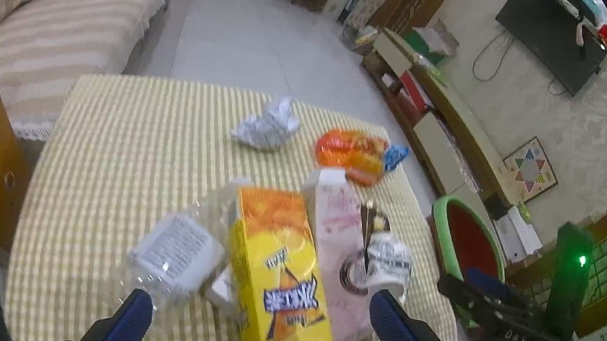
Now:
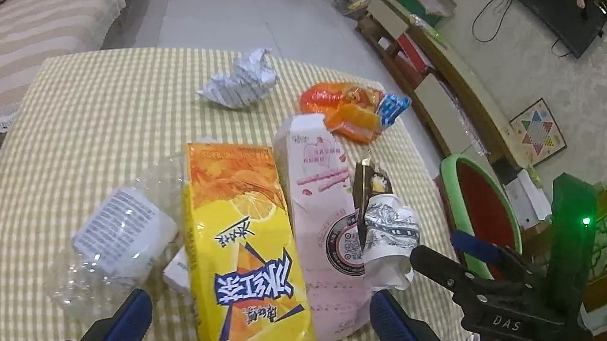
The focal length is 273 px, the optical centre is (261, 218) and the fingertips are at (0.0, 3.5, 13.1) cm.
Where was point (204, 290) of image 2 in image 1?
[256, 301]
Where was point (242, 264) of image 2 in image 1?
[283, 282]
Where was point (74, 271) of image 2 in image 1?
[140, 281]
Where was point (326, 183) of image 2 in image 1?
[344, 225]
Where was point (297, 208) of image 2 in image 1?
[320, 242]
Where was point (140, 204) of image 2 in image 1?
[194, 230]
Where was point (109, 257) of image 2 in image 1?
[171, 272]
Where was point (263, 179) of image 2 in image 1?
[296, 219]
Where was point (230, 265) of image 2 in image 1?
[274, 283]
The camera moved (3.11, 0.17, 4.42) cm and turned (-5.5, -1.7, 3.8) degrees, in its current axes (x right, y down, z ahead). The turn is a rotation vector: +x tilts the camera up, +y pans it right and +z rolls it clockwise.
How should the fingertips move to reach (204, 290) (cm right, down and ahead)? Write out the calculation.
Same point in image 1: (256, 301)
Lens distortion: small
Without the rotation = (256, 301) rotated by (5.5, 1.7, -3.8) degrees = (269, 273)
Disparity in x = 269 - 204 = 65 px
Pixels from centre = 269 - 261 = 8 px
Depth = (focal length * move right - pixels from centre * move ahead) / disparity = (273 * 3.11 - 8 * 4.42) / 65 = (849.03 - 35.36) / 65 = 813.67 / 65 = 12.5 cm
Right of the camera ≈ -2.7 cm
Down from the camera ≈ 3.5 cm
From the fingertips = (right, down, depth) - fingertips = (-2.7, 3.5, 12.5) - (0.0, 3.5, 13.1) = (-2.7, 0.0, -0.6) cm
Between the fingers? maybe
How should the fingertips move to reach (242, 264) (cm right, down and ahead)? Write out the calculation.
Same point in image 1: (283, 282)
Lens distortion: small
Without the rotation = (283, 282) rotated by (5.5, 1.7, -3.8) degrees = (294, 253)
Disparity in x = 294 - 242 = 52 px
Pixels from centre = 294 - 261 = 33 px
Depth = (focal length * move right - pixels from centre * move ahead) / disparity = (273 * 3.11 - 33 * 4.42) / 52 = (849.03 - 145.86) / 52 = 703.17 / 52 = 13.5 cm
Right of the camera = (x - centre x) * depth / focal length = (242 - 261) * 13.5 / 273 = -0.9 cm
Down from the camera = (y - centre y) * depth / focal length = (264 - 218) * 13.5 / 273 = 2.3 cm
From the fingertips = (right, down, depth) - fingertips = (-0.9, 2.3, 13.5) - (0.0, 3.5, 13.1) = (-0.9, -1.2, 0.4) cm
Between the fingers? maybe
